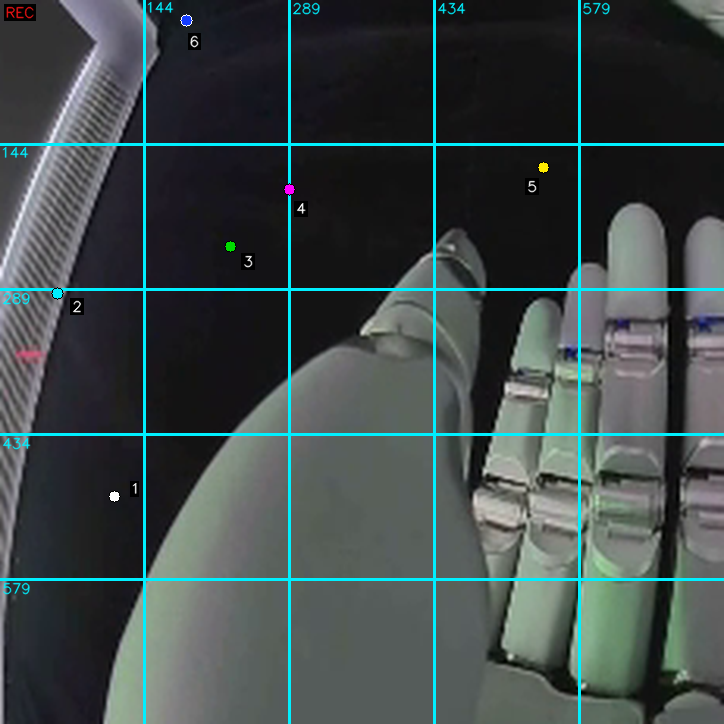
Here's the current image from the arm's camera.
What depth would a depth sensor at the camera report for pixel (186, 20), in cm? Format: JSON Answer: {"estimate_cm": 153.7}
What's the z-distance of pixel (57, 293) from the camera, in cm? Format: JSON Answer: {"estimate_cm": 116.2}
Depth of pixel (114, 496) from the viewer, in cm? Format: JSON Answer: {"estimate_cm": 82.0}
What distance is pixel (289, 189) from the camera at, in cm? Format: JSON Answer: {"estimate_cm": 87.5}
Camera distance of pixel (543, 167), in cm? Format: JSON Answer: {"estimate_cm": 65.8}
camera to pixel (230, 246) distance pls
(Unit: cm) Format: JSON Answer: {"estimate_cm": 89.4}
